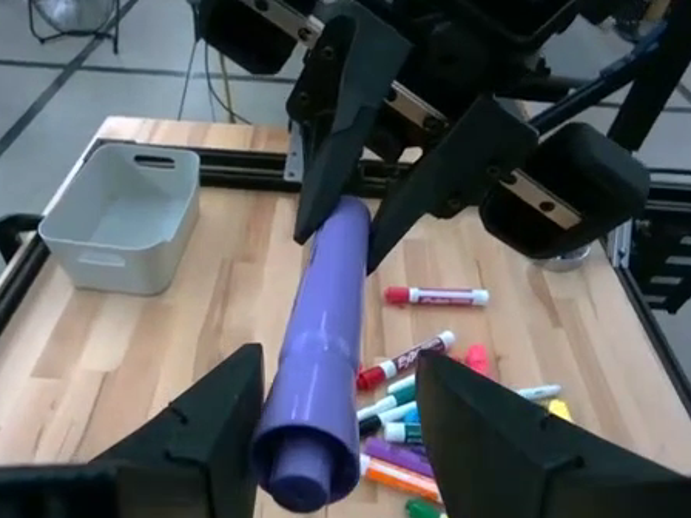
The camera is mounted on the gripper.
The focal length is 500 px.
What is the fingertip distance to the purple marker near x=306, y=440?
~34 mm
